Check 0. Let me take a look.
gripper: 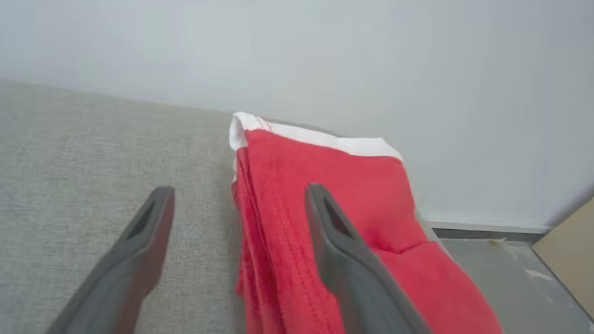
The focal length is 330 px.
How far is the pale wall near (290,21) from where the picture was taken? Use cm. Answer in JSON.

{"result_cm": 39.5}

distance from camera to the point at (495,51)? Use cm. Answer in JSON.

{"result_cm": 49.5}

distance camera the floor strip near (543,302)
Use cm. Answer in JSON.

{"result_cm": 76.5}

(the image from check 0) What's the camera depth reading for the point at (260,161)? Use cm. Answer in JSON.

{"result_cm": 16.3}

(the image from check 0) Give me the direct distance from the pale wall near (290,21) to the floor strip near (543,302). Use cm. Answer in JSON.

{"result_cm": 81.8}

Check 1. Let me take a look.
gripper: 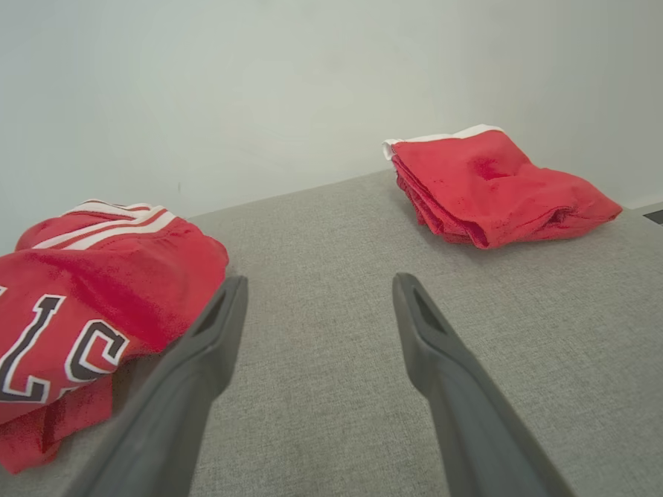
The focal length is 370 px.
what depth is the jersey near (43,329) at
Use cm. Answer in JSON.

{"result_cm": 16.4}

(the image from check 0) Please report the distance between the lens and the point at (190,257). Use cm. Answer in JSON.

{"result_cm": 16.0}

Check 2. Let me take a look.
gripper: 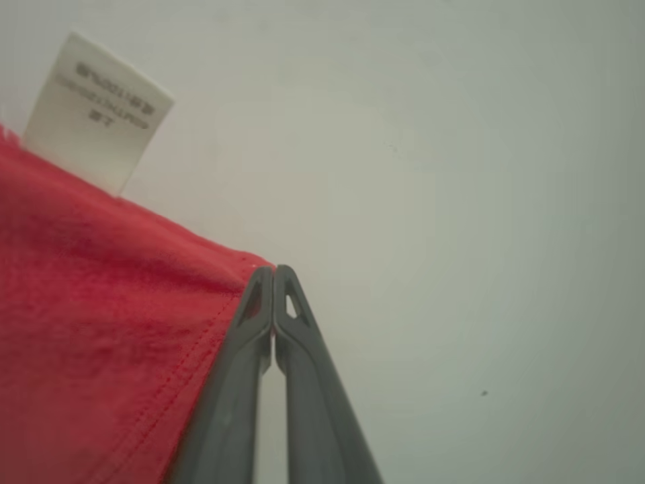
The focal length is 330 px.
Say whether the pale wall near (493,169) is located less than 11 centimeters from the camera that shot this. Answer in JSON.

{"result": false}

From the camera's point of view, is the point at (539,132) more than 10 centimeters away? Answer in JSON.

{"result": true}

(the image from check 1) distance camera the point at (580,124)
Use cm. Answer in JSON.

{"result_cm": 63.2}

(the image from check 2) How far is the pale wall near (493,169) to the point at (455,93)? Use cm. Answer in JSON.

{"result_cm": 6.1}

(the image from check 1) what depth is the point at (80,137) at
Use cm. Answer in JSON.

{"result_cm": 53.3}

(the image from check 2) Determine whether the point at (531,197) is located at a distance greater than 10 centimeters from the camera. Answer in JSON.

{"result": true}

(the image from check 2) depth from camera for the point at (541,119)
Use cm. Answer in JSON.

{"result_cm": 25.7}

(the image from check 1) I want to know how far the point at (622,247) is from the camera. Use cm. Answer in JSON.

{"result_cm": 25.9}

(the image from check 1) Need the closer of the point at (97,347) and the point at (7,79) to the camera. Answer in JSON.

{"result": "point at (97,347)"}

